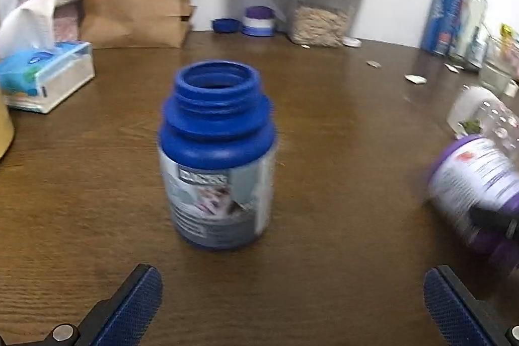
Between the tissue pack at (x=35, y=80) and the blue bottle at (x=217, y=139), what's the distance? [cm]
27.8

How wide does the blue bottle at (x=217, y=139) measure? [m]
0.057

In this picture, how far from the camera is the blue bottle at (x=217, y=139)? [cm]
13.2

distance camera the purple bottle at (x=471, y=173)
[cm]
19.9

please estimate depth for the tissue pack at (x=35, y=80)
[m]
0.235

